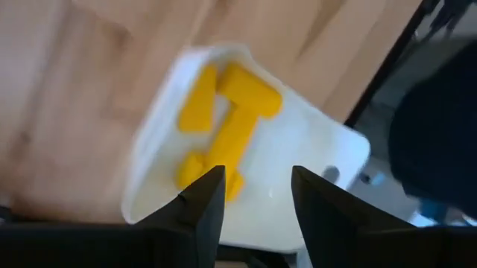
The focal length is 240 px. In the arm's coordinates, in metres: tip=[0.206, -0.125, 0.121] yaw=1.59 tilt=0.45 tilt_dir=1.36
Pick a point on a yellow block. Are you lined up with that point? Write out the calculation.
Yellow block: at (246, 89)
Where the gripper would land: (195, 107)
Error right in the picture ≈ 0.044 m
Error up in the picture ≈ 0.011 m
Picture right, in the arm's axes = (cos(yaw), sin(yaw)) = (cos(1.59), sin(1.59)) = (-0.019, 1.000)
Picture up, in the arm's axes = (-sin(yaw), cos(yaw)) = (-1.000, -0.019)
Move = error right * picture right + error up * picture up = 0.044 * (-0.019, 1.000) + 0.011 * (-1.000, -0.019) = (-0.012, 0.044) m
Goal = tip + move = (0.206, -0.125) + (-0.012, 0.044) = (0.194, -0.081) m
Length of the move = sqrt((-0.012)^2 + 0.044^2) = 0.046 m
Lined up (within 0.02 m)? 0.046 >= 0.02, so no
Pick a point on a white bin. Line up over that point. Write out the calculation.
White bin: at (300, 138)
Where the gripper would land: (195, 107)
Error right in the picture ≈ 0.130 m
Error up in the picture ≈ -0.066 m
Picture right, in the arm's axes = (cos(yaw), sin(yaw)) = (cos(1.59), sin(1.59)) = (-0.019, 1.000)
Picture up, in the arm's axes = (-sin(yaw), cos(yaw)) = (-1.000, -0.019)
Move = error right * picture right + error up * picture up = 0.130 * (-0.019, 1.000) + (-0.066) * (-1.000, -0.019) = (0.064, 0.131) m
Goal = tip + move = (0.206, -0.125) + (0.064, 0.131) = (0.270, 0.006) m
Length of the move = sqrt(0.064^2 + 0.131^2) = 0.146 m
Lined up to begin with (within 0.02 m)? 0.146 >= 0.02, so no
